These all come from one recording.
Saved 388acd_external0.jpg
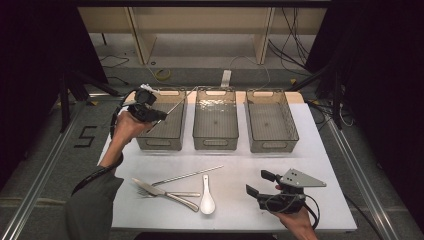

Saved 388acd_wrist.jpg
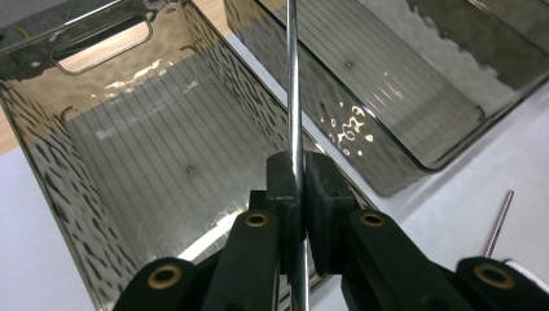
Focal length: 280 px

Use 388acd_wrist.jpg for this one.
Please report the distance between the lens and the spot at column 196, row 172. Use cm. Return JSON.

{"value_cm": 24.9}

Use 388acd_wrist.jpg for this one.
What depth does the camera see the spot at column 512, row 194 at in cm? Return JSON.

{"value_cm": 25.2}

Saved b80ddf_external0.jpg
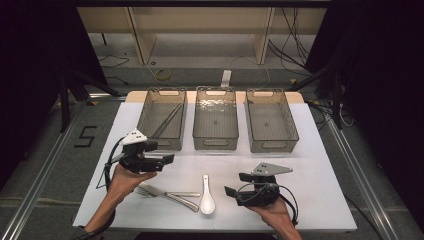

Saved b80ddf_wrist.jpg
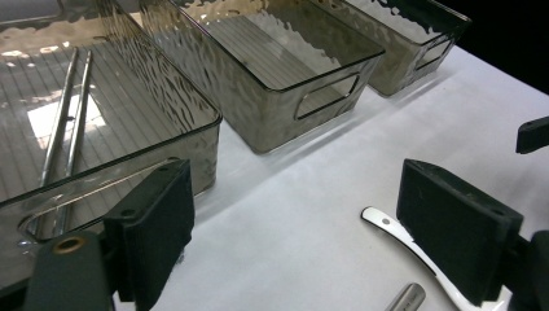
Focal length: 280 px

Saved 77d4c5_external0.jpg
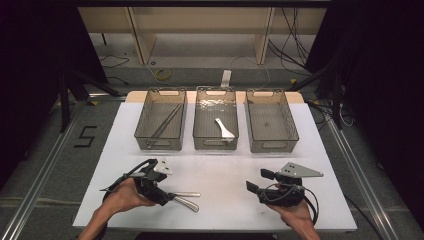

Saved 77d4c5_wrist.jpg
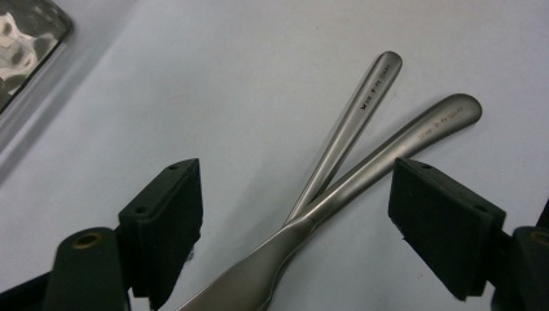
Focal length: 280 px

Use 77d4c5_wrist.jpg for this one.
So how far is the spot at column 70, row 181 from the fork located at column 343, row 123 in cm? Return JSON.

{"value_cm": 14.5}

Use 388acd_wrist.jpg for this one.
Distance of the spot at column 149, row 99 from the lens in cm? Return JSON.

{"value_cm": 27.7}

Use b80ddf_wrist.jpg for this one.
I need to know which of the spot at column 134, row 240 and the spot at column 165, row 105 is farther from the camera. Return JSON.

{"value": "spot at column 165, row 105"}

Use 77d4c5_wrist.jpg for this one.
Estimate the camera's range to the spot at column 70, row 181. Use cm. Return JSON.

{"value_cm": 14.5}

